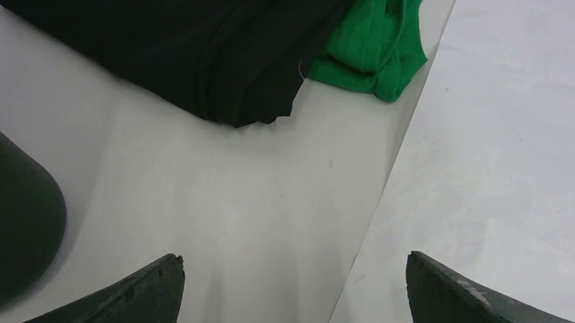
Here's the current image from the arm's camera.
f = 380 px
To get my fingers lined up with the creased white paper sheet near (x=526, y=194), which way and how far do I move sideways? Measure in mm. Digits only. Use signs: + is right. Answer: 138
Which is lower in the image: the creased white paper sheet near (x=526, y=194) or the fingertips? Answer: the fingertips
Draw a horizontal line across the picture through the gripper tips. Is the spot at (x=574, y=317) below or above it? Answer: below
